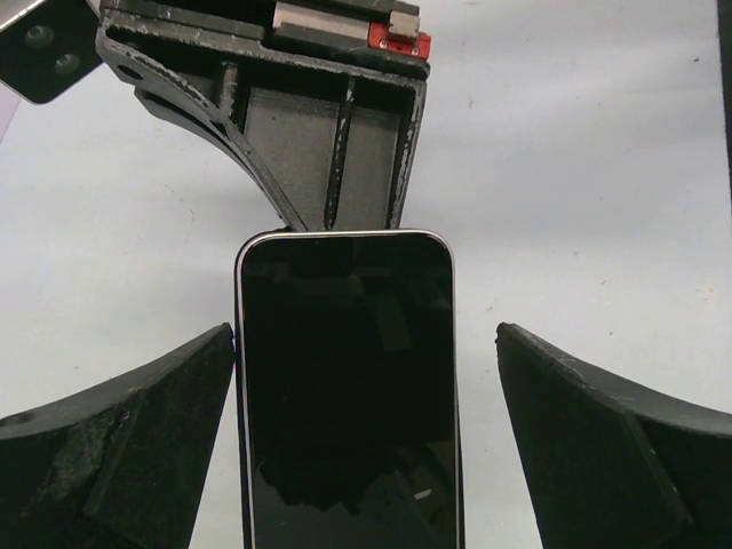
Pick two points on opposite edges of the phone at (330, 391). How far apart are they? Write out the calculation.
Real span ≈ 7.0 cm
Opposite edges: (239, 395), (456, 387)
Span in the image = √((456 − 239)² + (395 − 387)²) = 217 px
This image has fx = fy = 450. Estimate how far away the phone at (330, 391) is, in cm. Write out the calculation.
Depth = focal length × real span ÷ span in the image = 450 × 7.0 ÷ 217 = 14.5 cm
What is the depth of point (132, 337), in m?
0.36
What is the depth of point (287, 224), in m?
0.16
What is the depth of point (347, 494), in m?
0.14
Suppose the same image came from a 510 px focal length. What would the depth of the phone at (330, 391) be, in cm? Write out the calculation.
Depth = focal length × real span ÷ span in the image = 510 × 7.0 ÷ 217 = 16.5 cm
